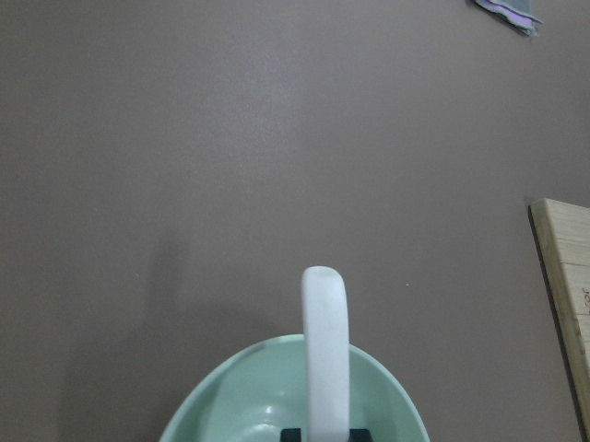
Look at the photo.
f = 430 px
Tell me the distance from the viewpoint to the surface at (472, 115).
41.3cm
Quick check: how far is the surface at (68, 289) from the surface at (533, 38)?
58.5cm
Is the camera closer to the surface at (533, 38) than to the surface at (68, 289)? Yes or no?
no
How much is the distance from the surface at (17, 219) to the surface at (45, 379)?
7.7cm
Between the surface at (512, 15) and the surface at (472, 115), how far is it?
20.0cm
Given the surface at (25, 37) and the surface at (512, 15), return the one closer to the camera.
the surface at (25, 37)
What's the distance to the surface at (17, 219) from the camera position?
20.5cm
